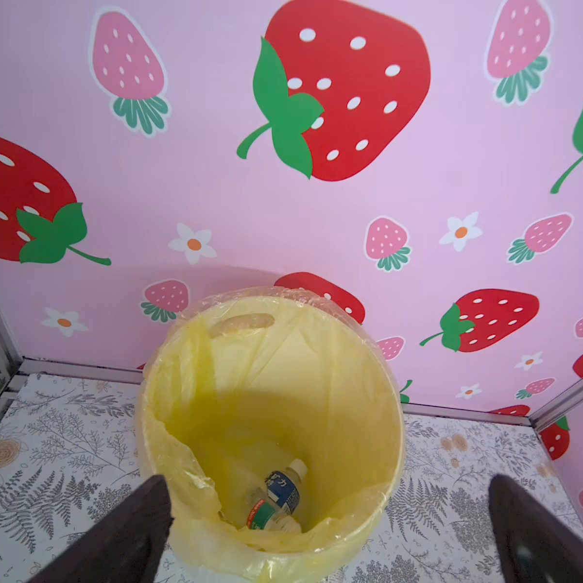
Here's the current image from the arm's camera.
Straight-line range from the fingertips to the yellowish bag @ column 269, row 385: 44.3 cm.
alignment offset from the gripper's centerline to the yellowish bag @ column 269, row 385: Left: 9.5 cm, down: 25.1 cm.
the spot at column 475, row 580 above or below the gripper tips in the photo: Below.
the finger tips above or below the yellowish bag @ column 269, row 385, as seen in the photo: Below.
